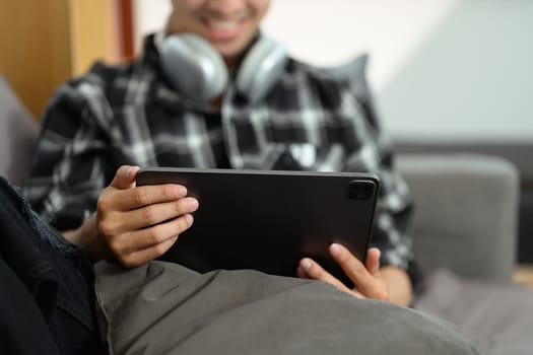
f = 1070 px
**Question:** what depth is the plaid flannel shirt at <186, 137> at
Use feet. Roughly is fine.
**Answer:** Around 5 feet

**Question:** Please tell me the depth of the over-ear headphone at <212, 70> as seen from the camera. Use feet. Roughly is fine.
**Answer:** Around 5 feet

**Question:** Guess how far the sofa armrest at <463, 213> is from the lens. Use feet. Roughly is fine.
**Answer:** Around 5 feet

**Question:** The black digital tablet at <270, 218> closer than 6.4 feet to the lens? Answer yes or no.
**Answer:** Yes

